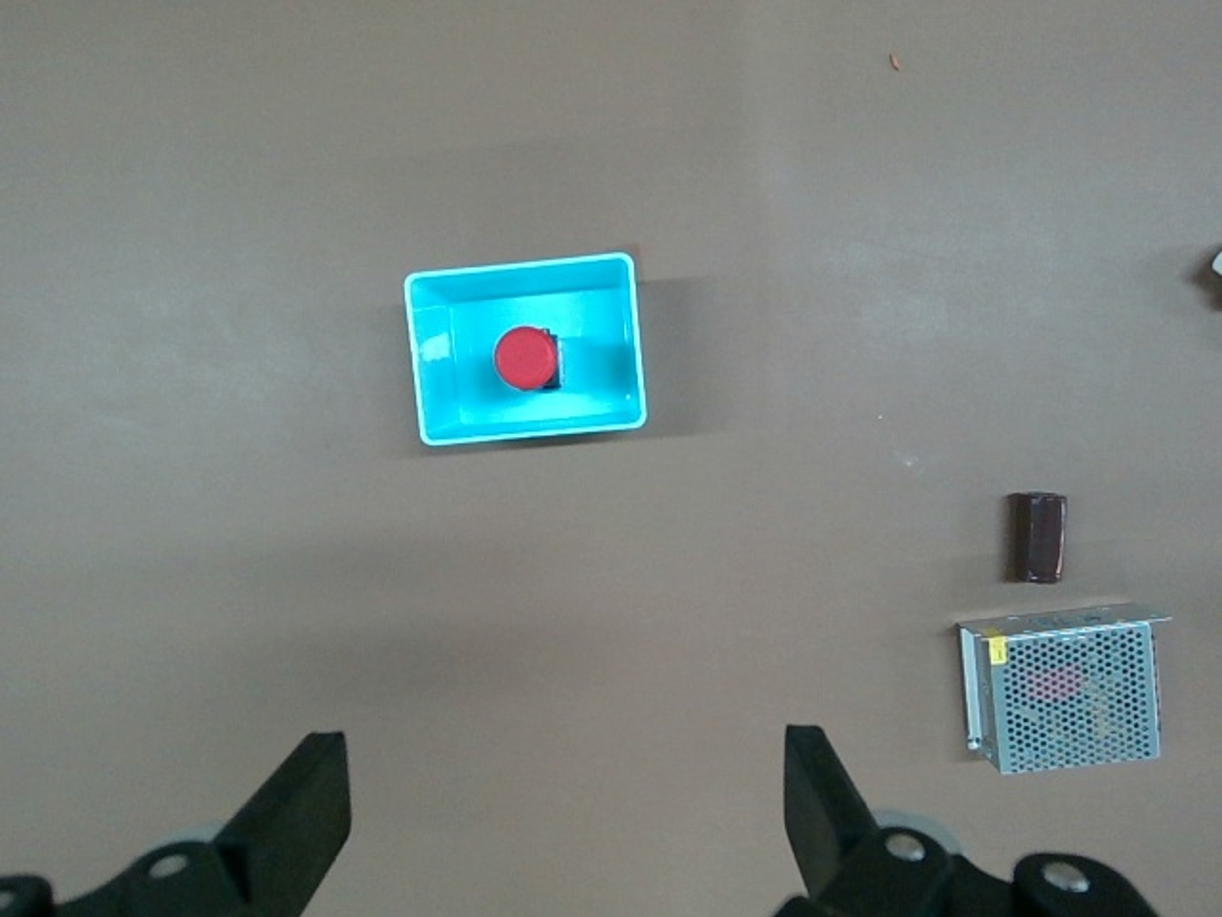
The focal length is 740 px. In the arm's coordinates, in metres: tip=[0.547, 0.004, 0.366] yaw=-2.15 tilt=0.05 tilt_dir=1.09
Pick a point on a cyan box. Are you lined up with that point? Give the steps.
Cyan box: pixel (434, 394)
Where the gripper would land: (629, 502)
Error right in the picture ~ -0.129 m
Error up in the picture ~ 0.082 m
Picture right, in the arm's axes = (cos(yaw), sin(yaw)) = (cos(-2.15), sin(-2.15)) = (-0.547, -0.837)
Picture up, in the arm's axes = (-sin(yaw), cos(yaw)) = (0.837, -0.547)
Move = error right * picture right + error up * picture up = -0.129 * (-0.547, -0.837) + 0.082 * (0.837, -0.547) = (0.139, 0.063) m
Target = tip + move = (0.547, 0.004) + (0.139, 0.063) = (0.686, 0.067) m
Distance to move = sqrt(0.139**2 + 0.063**2) = 0.153 m
Lined up (within 0.02 m)? 0.153 >= 0.02, so no
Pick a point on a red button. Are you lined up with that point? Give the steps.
Red button: pixel (526, 360)
Where the gripper would land: (629, 502)
Error right in the picture ~ -0.060 m
Error up in the picture ~ 0.101 m
Picture right, in the arm's axes = (cos(yaw), sin(yaw)) = (cos(-2.15), sin(-2.15)) = (-0.547, -0.837)
Picture up, in the arm's axes = (-sin(yaw), cos(yaw)) = (0.837, -0.547)
Move = error right * picture right + error up * picture up = -0.060 * (-0.547, -0.837) + 0.101 * (0.837, -0.547) = (0.117, -0.005) m
Target = tip + move = (0.547, 0.004) + (0.117, -0.005) = (0.664, -0.001) m
Distance to move = sqrt(0.117**2 + (-0.005)**2) = 0.117 m
Lined up (within 0.02 m)? 0.117 >= 0.02, so no
